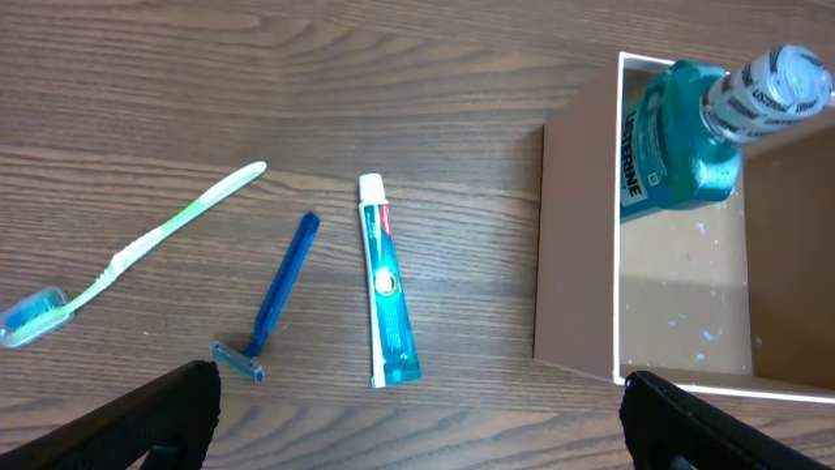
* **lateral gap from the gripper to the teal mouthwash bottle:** Right: 13 centimeters.
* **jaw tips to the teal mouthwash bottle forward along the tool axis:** 13 centimeters.
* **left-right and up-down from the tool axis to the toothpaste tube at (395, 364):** Left: 1 centimeter; down: 13 centimeters.
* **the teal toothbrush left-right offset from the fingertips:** Left: 23 centimeters.
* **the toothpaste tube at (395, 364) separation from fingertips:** 20 centimeters.
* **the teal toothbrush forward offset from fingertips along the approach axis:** 14 centimeters.
